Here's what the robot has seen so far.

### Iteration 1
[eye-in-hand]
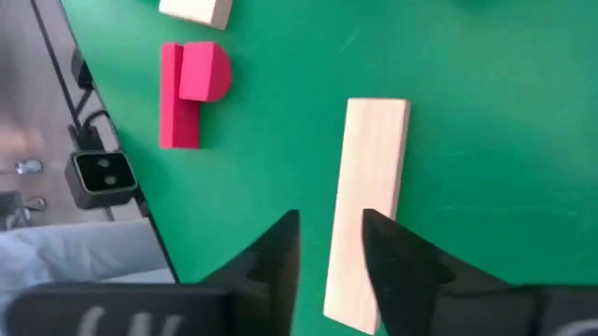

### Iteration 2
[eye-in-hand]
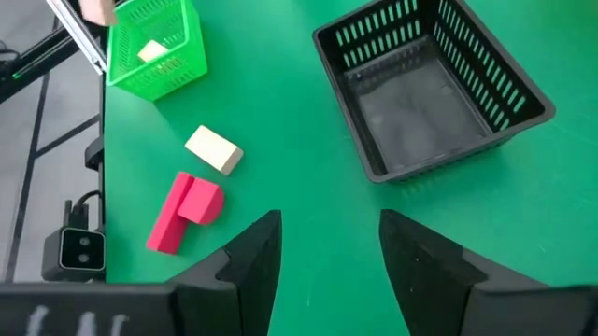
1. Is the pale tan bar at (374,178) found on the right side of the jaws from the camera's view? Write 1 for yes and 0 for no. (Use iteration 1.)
1
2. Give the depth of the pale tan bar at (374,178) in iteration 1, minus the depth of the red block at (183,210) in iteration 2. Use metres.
-0.12 metres.
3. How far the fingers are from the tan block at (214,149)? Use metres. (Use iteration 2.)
0.22 metres.
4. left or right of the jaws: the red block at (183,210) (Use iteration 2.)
Left.
